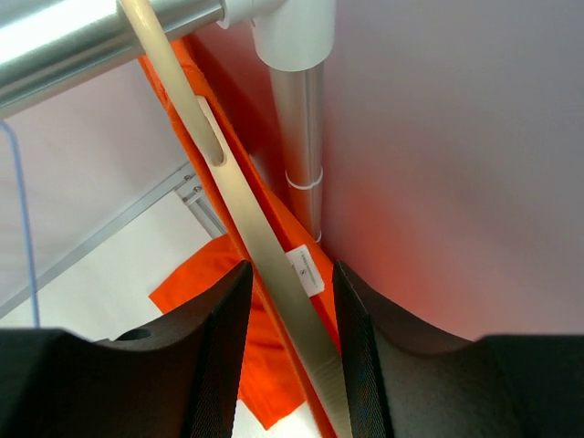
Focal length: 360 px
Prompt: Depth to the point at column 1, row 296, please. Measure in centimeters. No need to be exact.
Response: Around 55 centimeters.

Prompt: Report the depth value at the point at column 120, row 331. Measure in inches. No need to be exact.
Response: The camera is 21 inches from the point at column 120, row 331.

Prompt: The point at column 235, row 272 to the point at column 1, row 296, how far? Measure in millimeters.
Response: approx 621 millimeters

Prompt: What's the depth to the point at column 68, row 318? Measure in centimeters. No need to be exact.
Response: 55 centimeters, roughly.

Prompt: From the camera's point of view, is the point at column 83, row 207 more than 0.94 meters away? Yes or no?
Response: no

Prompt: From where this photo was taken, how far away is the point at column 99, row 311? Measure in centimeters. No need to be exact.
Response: The point at column 99, row 311 sits about 55 centimeters away.

